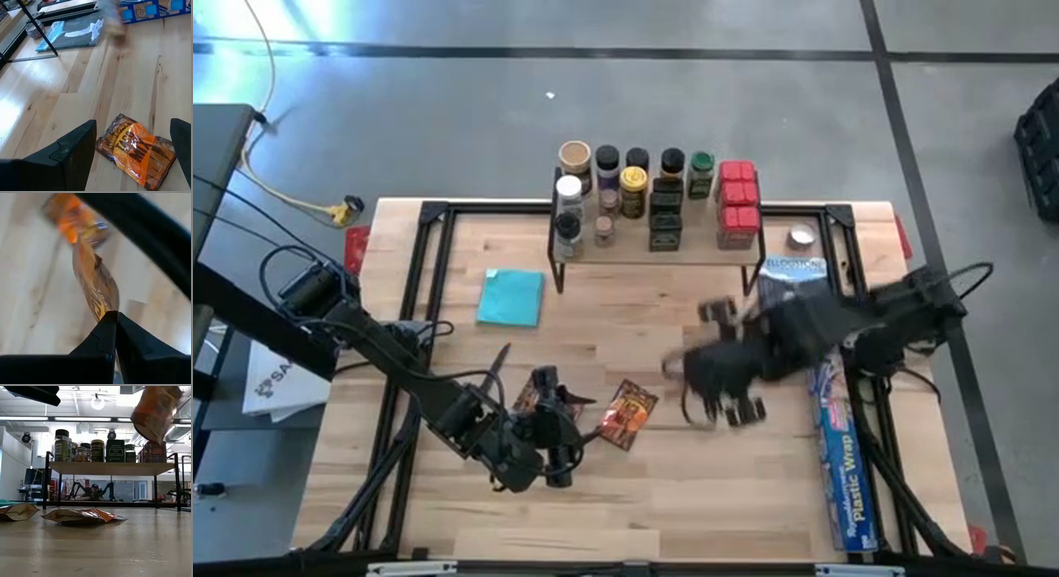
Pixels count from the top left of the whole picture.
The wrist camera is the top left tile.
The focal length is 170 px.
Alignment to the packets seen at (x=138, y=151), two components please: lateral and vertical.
Right: 2.3 cm, then down: 10.7 cm.
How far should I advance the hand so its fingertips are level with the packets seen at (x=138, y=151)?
~11.4 cm.
